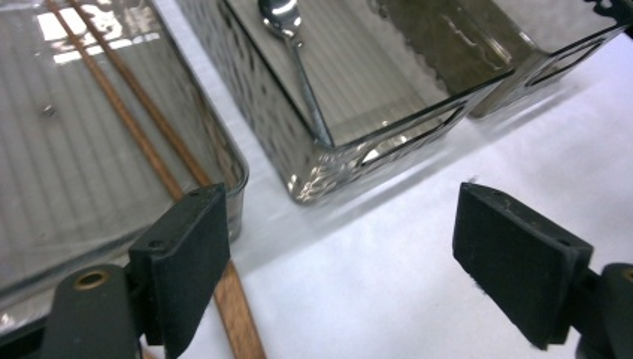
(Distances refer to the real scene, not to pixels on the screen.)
measured distance pixel <382, 63> to pixel <82, 202>: 25 centimetres
pixel <294, 269> depth: 20 centimetres
farther from lens, pixel <382, 63> or pixel <411, 186>: pixel <382, 63>
depth of pixel <82, 202>: 19 centimetres
